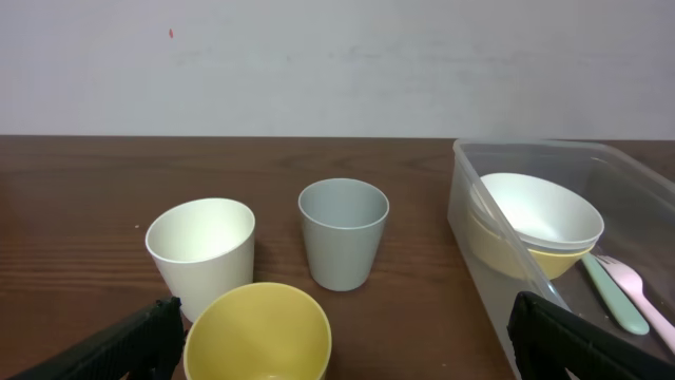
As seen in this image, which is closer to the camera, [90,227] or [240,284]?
[240,284]

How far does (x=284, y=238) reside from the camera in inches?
14.76

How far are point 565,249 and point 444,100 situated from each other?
0.348 m

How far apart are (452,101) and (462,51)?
0.081 m

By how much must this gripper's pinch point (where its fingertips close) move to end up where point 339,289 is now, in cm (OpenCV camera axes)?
(0.0, 5.6, 21.6)

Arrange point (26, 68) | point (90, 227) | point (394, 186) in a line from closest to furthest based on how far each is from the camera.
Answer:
point (90, 227) < point (394, 186) < point (26, 68)

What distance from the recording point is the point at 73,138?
1.864 feet

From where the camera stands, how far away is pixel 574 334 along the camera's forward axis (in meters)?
0.063

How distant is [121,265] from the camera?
33.1 centimetres

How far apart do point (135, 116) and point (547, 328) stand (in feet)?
2.112

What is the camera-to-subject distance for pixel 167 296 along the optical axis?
0.991 feet

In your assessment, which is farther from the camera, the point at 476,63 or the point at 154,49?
the point at 476,63

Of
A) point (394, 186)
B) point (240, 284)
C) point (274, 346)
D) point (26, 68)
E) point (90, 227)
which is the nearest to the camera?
point (274, 346)

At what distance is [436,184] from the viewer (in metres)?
0.486

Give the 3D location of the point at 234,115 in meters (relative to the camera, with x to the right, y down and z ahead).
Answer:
(-0.176, -0.126, 0.572)

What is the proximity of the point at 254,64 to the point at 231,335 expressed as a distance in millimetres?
429

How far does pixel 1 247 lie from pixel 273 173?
0.989 feet

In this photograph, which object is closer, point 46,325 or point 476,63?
point 46,325

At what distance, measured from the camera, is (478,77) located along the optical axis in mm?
554

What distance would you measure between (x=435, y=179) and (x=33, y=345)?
1.508 feet

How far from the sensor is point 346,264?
28.7 centimetres

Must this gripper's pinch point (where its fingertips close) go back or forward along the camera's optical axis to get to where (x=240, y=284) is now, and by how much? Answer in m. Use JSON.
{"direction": "forward", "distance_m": 0.173}

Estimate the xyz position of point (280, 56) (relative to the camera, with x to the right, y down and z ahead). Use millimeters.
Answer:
(-92, -205, 522)

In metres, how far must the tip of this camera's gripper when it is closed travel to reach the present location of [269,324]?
0.146

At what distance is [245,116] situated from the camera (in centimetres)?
57.4

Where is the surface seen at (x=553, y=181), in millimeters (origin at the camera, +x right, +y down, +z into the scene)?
(247, -11, 394)

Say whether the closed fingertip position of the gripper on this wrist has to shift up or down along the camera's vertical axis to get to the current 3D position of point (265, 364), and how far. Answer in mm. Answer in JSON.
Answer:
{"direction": "down", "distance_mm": 87}
